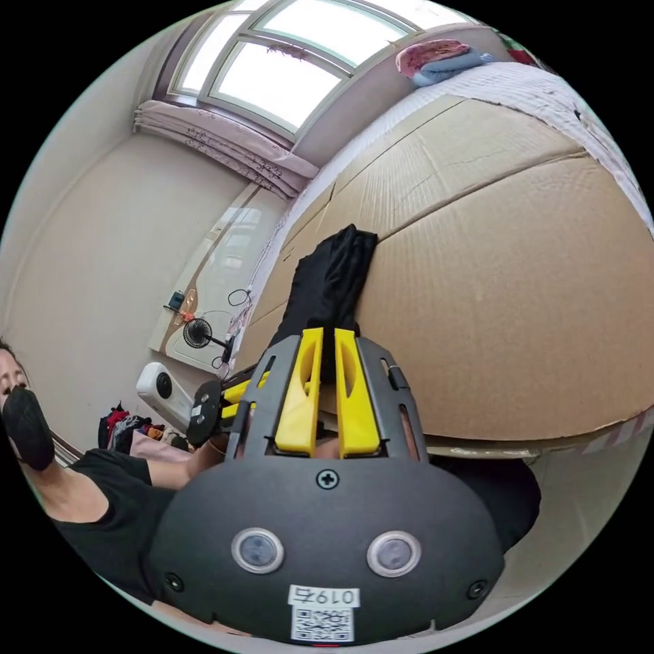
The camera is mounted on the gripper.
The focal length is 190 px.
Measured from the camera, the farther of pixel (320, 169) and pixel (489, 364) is pixel (320, 169).
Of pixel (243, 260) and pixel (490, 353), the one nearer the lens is pixel (490, 353).
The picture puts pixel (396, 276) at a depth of 0.24 metres.
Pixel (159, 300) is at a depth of 1.27 metres.
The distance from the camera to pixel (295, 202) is 1.77 metres.
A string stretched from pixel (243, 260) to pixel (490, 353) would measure 1.97 metres.
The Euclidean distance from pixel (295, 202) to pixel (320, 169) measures 0.52 metres.
